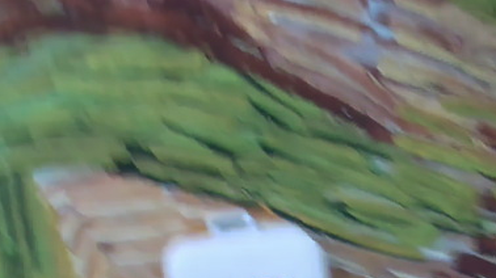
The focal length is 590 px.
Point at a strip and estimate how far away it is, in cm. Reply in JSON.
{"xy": [244, 262], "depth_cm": 26.3}
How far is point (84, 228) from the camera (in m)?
0.290
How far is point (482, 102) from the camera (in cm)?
30.1
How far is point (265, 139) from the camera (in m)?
0.295
